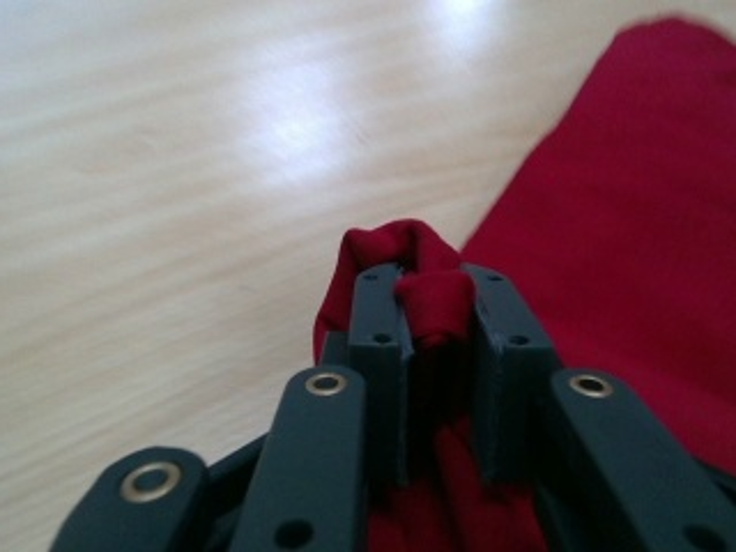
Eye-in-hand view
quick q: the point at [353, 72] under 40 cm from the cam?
yes

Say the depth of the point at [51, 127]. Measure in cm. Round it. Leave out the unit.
22

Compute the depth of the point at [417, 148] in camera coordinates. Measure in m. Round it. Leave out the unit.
0.20

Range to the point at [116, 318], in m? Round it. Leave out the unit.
0.16

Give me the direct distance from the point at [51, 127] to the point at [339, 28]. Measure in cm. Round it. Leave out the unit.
15

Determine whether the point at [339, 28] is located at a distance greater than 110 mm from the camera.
yes

